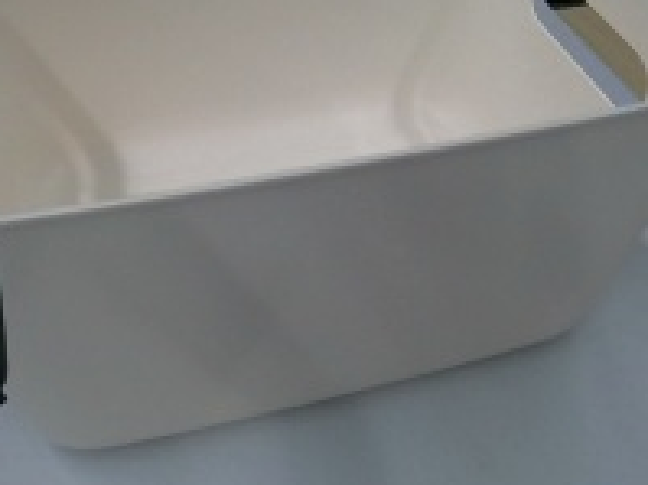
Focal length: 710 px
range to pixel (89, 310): 19.0 centimeters
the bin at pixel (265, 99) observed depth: 38.1 centimeters
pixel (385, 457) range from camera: 28.2 centimeters
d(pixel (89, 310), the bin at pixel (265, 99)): 21.7 centimeters
